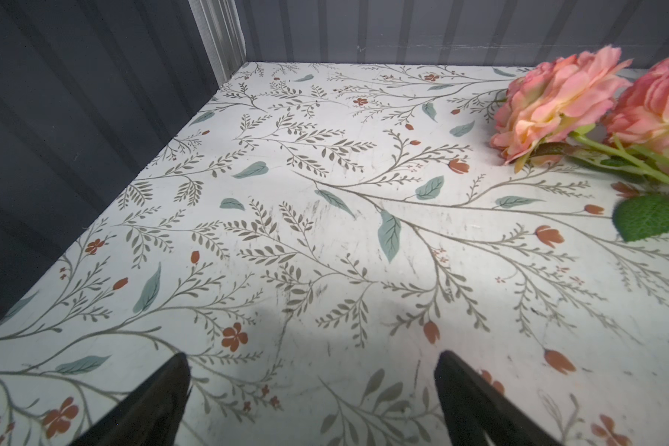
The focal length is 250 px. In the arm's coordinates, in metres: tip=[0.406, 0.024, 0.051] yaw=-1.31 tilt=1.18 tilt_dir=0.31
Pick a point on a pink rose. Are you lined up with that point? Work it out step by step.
Pink rose: pixel (561, 98)
Spot straight below the gripper: (318, 388)
Gap right in the picture: about 0.158 m
Gap up in the picture: about 0.131 m
Picture right, in the arm's axes = (cos(yaw), sin(yaw)) = (cos(-1.31), sin(-1.31)) = (0.258, -0.966)
Picture up, in the arm's axes = (-sin(yaw), cos(yaw)) = (0.966, 0.258)
Move = gap right * picture right + gap up * picture up = 0.158 * (0.258, -0.966) + 0.131 * (0.966, 0.258) = (0.167, -0.119) m
New position = tip + move = (0.406, 0.024) + (0.167, -0.119) = (0.573, -0.095) m
Distance to move = sqrt(0.167^2 + (-0.119)^2) = 0.205 m
Lined up (within 0.02 m)? 0.205 >= 0.02, so no
